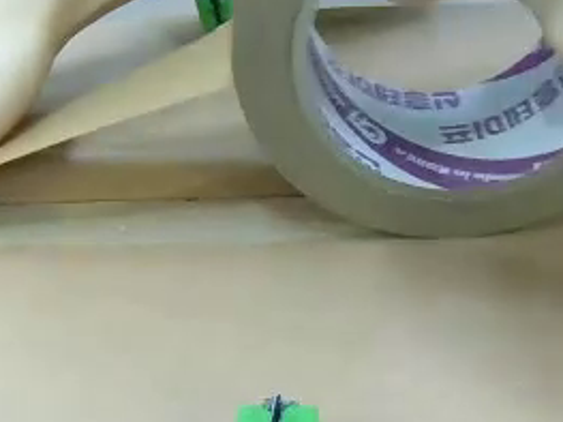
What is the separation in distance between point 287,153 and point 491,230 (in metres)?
0.062

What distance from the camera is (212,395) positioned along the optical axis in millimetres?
178

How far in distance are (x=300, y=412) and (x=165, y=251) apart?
90 mm

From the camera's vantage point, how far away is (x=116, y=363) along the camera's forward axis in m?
0.186

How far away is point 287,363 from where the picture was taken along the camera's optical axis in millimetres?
181

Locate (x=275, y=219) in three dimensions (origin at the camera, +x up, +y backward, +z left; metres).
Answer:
(-0.002, -0.221, 0.002)

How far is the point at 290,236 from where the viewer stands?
0.215 metres

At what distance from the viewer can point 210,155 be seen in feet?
0.763

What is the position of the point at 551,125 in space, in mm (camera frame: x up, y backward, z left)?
(24, -205, -74)

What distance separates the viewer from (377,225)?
20.9 cm

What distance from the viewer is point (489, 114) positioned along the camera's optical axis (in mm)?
224

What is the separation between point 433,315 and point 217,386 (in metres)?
0.056

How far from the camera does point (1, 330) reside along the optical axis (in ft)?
0.647

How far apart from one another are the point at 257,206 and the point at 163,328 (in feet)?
0.166

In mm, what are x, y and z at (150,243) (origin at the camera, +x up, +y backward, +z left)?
(-9, -218, 37)

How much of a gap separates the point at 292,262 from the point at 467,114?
0.068m

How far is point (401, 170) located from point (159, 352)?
3.10 inches

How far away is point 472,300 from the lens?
0.625 ft
